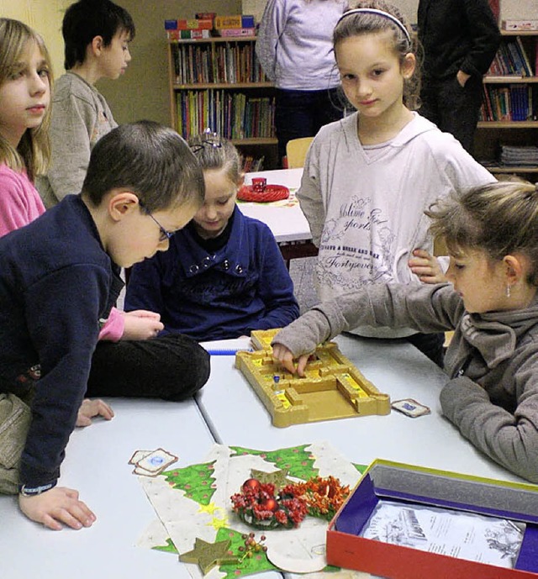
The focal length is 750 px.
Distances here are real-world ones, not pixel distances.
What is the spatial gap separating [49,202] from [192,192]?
71.1 inches

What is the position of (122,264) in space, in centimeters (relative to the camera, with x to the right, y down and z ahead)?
(-24, -4, 121)

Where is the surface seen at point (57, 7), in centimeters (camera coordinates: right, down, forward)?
(-127, -169, 448)

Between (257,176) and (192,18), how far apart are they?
113 inches

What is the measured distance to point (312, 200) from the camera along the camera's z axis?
1.99m

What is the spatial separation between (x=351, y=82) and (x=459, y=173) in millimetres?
323

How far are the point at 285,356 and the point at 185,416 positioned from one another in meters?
0.24

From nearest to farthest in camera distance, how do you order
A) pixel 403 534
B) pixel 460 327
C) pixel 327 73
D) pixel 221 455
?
1. pixel 403 534
2. pixel 221 455
3. pixel 460 327
4. pixel 327 73

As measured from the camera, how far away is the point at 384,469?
1.07 metres

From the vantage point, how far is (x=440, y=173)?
5.60ft

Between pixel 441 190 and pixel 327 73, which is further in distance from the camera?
pixel 327 73

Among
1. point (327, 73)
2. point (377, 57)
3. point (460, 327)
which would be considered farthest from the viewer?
point (327, 73)

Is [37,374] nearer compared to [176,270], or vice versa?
[37,374]

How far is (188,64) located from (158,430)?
171 inches

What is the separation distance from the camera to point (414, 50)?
1854 millimetres

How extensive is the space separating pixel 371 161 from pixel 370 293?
0.34 m

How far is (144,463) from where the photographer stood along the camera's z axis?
46.1 inches

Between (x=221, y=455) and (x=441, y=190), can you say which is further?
(x=441, y=190)

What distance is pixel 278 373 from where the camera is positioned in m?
1.46

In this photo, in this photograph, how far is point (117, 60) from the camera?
10.1 feet

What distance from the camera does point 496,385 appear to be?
4.30 feet

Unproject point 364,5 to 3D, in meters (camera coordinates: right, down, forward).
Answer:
(0.23, -0.68, 1.79)

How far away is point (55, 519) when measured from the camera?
103cm
